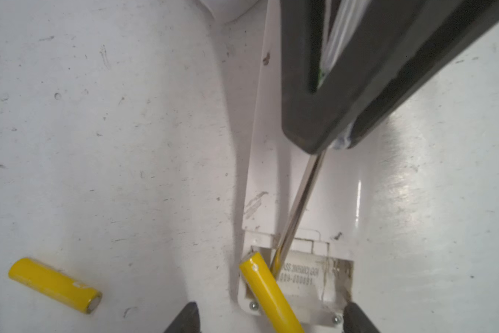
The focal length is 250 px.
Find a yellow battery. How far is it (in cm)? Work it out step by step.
Position in the image: (29, 271)
Edge pixels: (13, 264), (97, 304)
Apparent size = sqrt((97 - 13)**2 + (304 - 264)**2) = 93 px
Real size ~ 4.5 cm
Depth = focal length * real size / apparent size = 250 * 4.5 / 93 = 12.1 cm
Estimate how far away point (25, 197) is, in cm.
13.1
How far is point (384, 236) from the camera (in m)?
0.117
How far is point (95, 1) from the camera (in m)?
0.131
